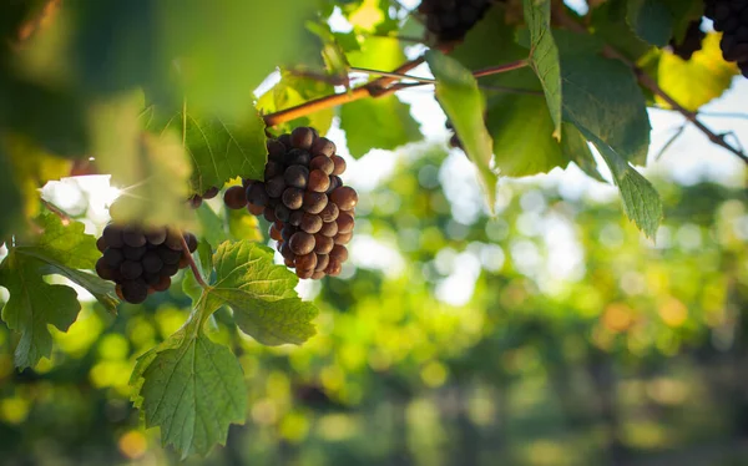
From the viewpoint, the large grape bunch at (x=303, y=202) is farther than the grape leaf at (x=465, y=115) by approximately 0.121 m.
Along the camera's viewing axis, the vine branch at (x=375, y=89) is 0.722 m out.
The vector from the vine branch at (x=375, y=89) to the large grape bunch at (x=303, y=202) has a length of 0.113 m.
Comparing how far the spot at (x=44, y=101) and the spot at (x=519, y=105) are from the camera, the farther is the spot at (x=519, y=105).
